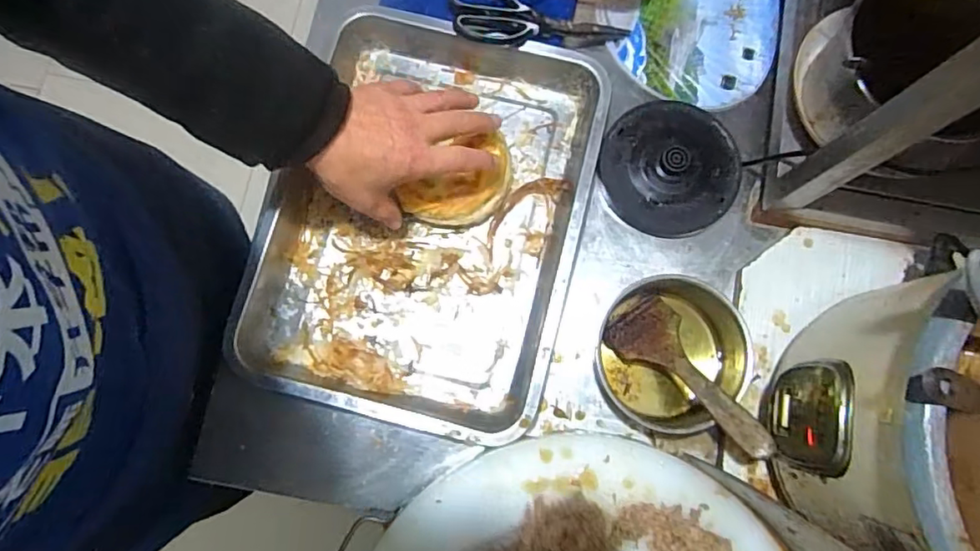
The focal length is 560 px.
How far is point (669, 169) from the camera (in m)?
0.565
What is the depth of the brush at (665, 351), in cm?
51.2
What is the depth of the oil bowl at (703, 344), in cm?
52.8
